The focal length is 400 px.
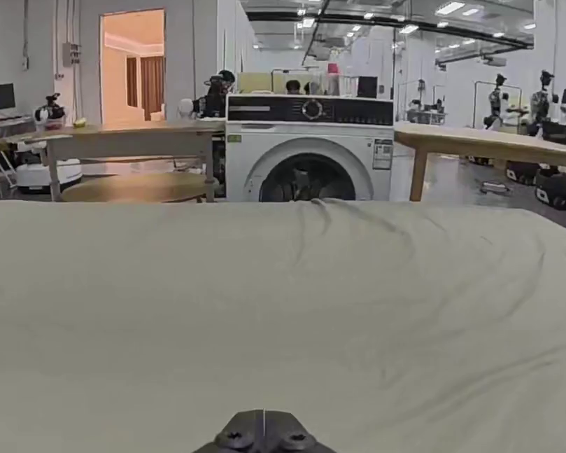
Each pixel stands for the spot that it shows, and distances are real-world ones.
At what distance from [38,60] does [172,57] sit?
2.132 metres

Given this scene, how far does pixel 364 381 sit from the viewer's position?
0.347 metres

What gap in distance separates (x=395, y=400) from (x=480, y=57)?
8.203 meters

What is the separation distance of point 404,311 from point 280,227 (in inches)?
14.40

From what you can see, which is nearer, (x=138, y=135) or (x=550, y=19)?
(x=138, y=135)

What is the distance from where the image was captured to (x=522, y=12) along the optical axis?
21.060 ft

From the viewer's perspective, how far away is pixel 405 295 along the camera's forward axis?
0.514 meters

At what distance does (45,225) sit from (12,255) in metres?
0.206

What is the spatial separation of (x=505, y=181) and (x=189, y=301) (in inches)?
203.25

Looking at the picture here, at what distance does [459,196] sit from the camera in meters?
3.976

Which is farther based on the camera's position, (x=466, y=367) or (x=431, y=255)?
(x=431, y=255)

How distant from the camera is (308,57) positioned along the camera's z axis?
7.296 m

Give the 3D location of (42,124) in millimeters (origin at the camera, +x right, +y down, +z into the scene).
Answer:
(-2260, -982, 3238)

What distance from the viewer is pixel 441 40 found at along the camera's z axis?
692.4 cm

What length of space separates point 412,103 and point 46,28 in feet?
21.511

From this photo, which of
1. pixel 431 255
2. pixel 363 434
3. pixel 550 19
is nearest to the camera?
pixel 363 434

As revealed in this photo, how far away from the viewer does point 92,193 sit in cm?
169.6

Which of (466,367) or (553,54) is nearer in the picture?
(466,367)

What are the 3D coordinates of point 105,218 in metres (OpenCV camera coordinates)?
(-0.401, -0.020, 0.841)

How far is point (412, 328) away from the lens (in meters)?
0.433

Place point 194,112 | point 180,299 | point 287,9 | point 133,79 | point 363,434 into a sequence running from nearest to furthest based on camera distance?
1. point 363,434
2. point 180,299
3. point 194,112
4. point 133,79
5. point 287,9

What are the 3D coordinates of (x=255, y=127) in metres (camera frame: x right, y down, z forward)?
(-0.091, -0.338, 1.325)

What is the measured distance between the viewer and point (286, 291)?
51.8 cm
